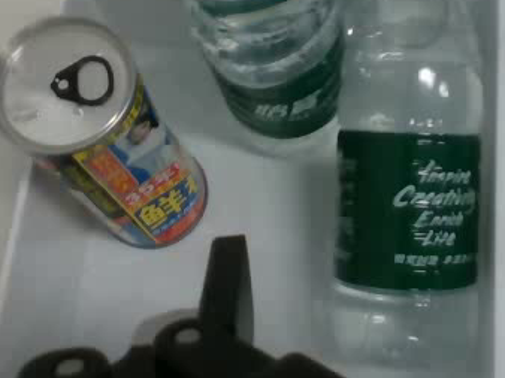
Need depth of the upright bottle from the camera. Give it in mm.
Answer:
about 307 mm
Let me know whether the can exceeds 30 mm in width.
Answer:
yes
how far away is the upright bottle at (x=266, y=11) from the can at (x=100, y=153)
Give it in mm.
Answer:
about 79 mm
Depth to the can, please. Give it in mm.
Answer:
about 324 mm
